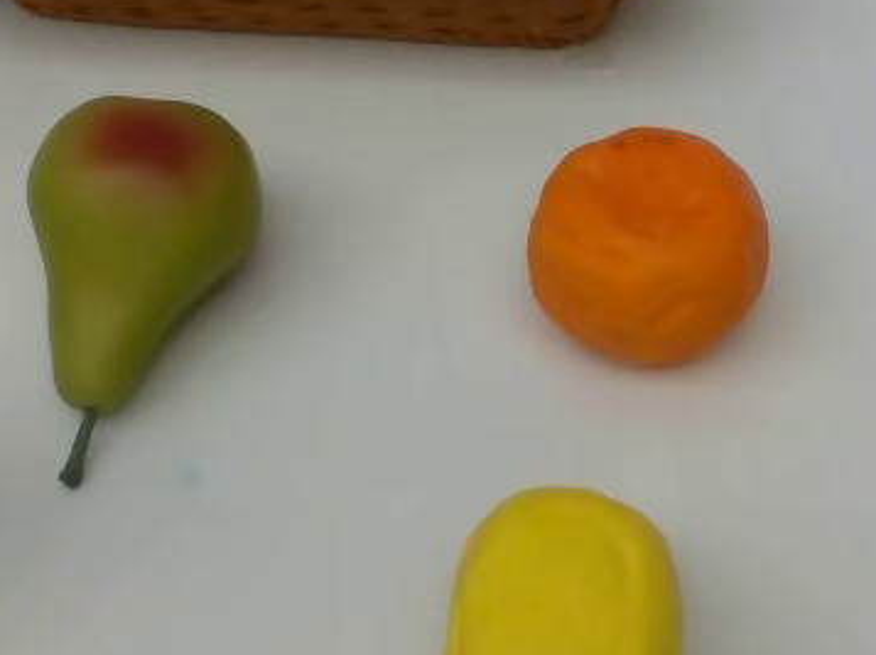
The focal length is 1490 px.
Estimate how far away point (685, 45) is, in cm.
56.1
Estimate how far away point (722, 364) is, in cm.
46.3
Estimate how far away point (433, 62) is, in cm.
55.9
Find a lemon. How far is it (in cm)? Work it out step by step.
Location: (565, 592)
Edge pixels: (447, 629), (680, 629)
Apparent span = 680 - 447 = 233 px
Physical span ~ 5.6 cm
Depth = focal length * physical span / apparent span = 1490 * 5.6 / 233 = 35.8 cm
